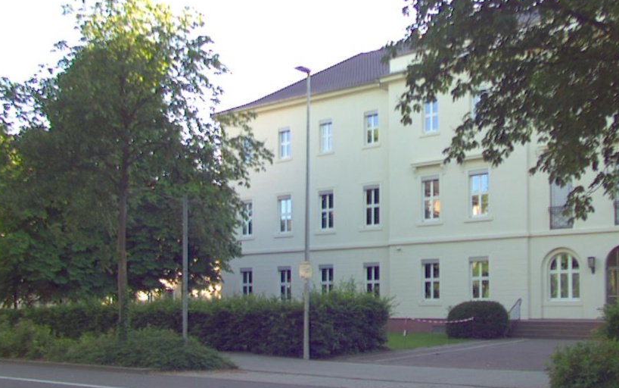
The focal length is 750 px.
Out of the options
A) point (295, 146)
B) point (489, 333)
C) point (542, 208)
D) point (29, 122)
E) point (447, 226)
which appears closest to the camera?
point (29, 122)

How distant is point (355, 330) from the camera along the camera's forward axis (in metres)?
23.4

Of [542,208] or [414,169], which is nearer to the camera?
[542,208]

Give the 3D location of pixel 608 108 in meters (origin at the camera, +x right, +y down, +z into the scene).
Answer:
(4.45, -1.21, 11.67)

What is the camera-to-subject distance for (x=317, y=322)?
73.2 feet

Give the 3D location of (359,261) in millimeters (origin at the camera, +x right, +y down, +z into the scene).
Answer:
(2725, 3555, 40829)

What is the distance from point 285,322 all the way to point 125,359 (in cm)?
576

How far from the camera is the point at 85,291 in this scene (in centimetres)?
3197

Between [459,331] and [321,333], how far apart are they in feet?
33.6

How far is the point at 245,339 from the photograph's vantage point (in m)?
23.6

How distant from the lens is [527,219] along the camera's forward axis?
34.8 metres

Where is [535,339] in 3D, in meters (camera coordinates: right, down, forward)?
(9.18, 5.79, 30.62)

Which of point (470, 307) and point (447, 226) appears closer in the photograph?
point (470, 307)

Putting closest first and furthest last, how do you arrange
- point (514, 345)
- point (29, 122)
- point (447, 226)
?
point (29, 122), point (514, 345), point (447, 226)

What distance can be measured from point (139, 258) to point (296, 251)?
490 inches

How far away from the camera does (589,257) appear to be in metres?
32.9

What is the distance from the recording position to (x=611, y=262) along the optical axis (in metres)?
33.9

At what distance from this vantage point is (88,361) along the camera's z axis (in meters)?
19.2

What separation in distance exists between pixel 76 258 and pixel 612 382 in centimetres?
2553

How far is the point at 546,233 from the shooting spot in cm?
3422

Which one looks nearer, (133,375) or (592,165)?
(592,165)

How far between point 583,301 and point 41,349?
897 inches

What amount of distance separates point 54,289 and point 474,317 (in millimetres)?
20753
